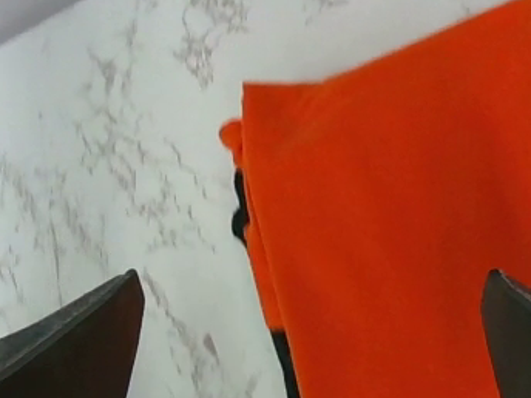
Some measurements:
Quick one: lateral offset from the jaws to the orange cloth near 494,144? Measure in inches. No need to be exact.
3 inches right
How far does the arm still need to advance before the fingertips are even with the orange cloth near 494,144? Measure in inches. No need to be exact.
Approx. 5 inches
